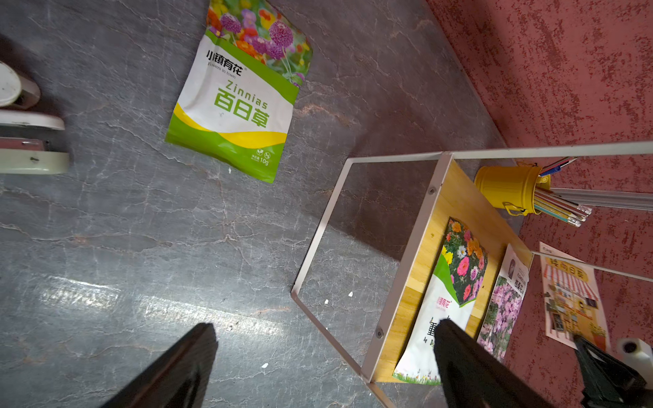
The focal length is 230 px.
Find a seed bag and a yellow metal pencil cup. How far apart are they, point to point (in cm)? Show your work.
Seed bag: at (232, 115), depth ~ 25.2 cm
Yellow metal pencil cup: at (506, 184), depth ~ 49.6 cm
Offset across the image ~ 49.9 cm
Depth offset = 49.6 - 25.2 = 24.4 cm
Total distance = sqrt(offset across the image**2 + depth offset**2) = sqrt(49.9**2 + 24.4**2) = 55.5 cm
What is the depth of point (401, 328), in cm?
19.9
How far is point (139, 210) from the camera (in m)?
0.224
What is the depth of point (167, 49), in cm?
22.1
